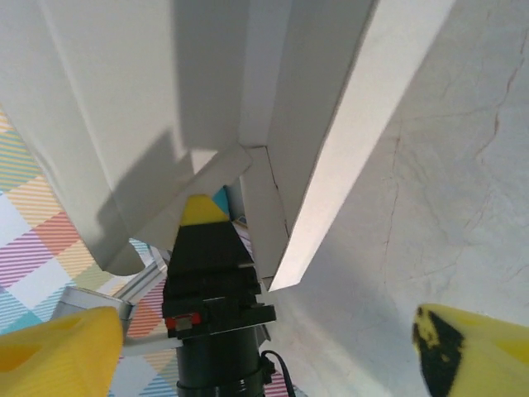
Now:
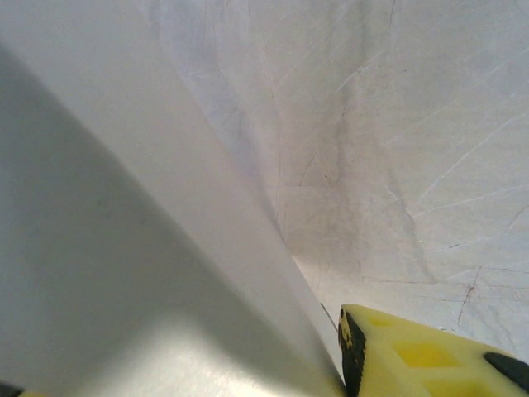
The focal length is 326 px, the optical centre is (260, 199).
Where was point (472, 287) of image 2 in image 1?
[398, 138]
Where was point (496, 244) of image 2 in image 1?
[408, 99]
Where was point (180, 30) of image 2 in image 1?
out of view
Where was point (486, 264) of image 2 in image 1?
[404, 116]
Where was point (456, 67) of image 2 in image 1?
out of view
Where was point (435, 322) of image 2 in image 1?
[378, 174]
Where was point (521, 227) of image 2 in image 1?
[421, 81]
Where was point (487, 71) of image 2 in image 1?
out of view
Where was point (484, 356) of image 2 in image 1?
on the gripper
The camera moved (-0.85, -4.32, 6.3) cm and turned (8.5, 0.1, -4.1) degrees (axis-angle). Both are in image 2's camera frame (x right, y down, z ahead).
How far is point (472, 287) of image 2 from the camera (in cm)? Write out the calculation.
Match in image 1: (398, 138)
Lens distortion: small
Without the rotation = (398, 138) rotated by (-8.5, -0.1, 4.1) degrees = (398, 197)
Shift in y = 197 − 287 = -90 px
Pixels from centre = 197 − 199 = -2 px
Depth = (focal length × move down − pixels from centre × move ahead) / shift = (326 × (-4.32) − (-2) × 6.3) / (-90) = (-1408.32 − (-12.6)) / (-90) = -1395.72 / (-90) = 15.5 cm
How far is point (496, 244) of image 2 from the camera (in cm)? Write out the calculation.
Match in image 1: (408, 99)
Lens distortion: small
Without the rotation = (408, 99) rotated by (-8.5, -0.1, 4.1) degrees = (408, 160)
Shift in x = 408 − 496 = -88 px
Pixels from centre = 408 − 260 = 148 px
Depth = (focal length × move right − pixels from centre × move ahead) / shift = (326 × (-0.85) − 148 × 6.3) / (-88) = (-277.1 − 932.4) / (-88) = -1209.5 / (-88) = 13.7 cm
